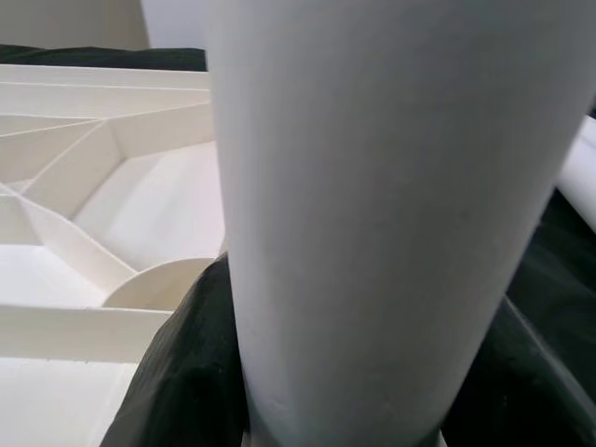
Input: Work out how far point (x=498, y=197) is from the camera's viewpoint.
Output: Point (x=498, y=197) sits about 1.9 inches away.
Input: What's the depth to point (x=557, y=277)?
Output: 7.0 inches, roughly.
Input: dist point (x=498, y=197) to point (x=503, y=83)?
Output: Close to 0.6 inches.
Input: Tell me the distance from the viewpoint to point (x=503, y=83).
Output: Depth: 1.6 inches.
